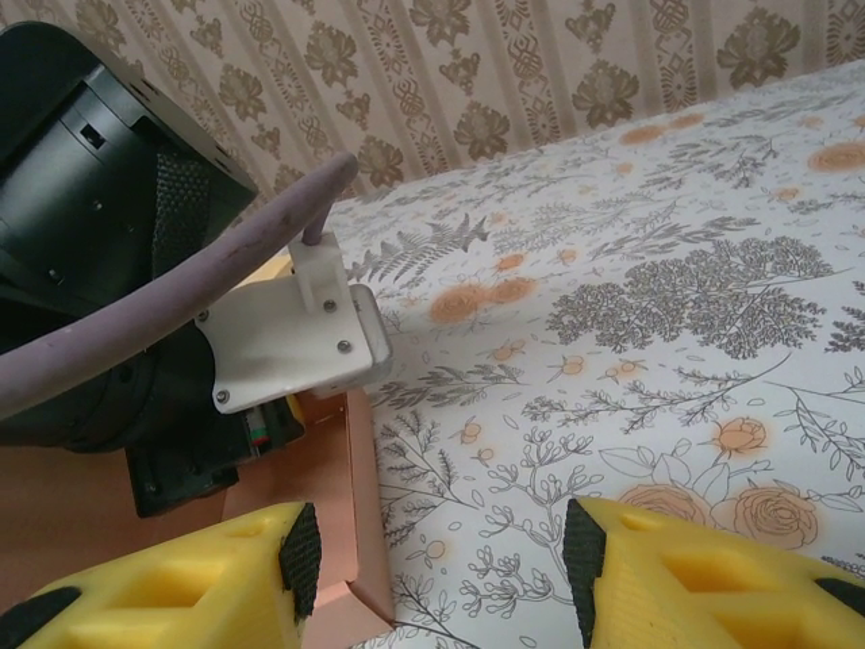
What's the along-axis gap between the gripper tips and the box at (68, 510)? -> I'd say 10 cm.
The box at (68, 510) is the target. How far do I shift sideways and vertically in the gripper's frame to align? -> Shift 15 cm left and 9 cm down.
